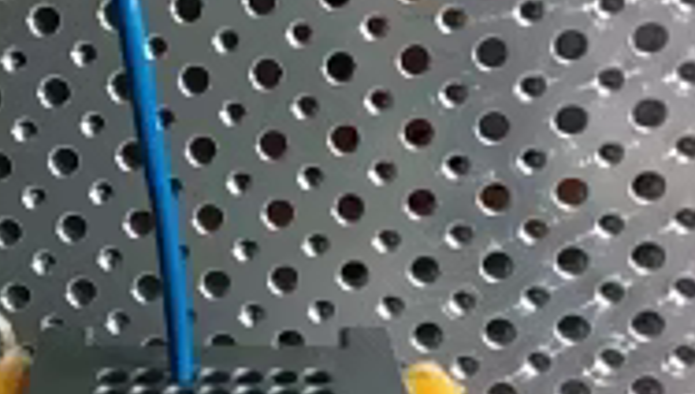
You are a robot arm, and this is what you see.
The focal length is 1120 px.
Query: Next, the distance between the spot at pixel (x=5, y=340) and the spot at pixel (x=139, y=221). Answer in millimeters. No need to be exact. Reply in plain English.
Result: approx 55 millimeters
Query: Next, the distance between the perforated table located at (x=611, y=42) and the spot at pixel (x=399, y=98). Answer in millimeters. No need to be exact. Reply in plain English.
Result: approx 56 millimeters
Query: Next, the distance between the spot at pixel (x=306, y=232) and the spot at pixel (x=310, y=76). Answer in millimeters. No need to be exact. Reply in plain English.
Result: approx 45 millimeters
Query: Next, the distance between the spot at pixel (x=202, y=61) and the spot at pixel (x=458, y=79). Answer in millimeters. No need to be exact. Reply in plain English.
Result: approx 70 millimeters
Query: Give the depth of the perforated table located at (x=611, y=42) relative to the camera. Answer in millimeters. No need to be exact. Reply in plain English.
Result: I'd estimate 310 millimeters.
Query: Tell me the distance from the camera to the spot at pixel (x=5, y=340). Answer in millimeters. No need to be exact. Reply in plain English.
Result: Estimated at 324 millimeters.
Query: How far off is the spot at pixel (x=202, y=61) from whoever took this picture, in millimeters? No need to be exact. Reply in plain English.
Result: Approximately 307 millimeters.
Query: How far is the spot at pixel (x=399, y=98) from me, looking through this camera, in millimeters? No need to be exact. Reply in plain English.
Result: Approximately 312 millimeters.
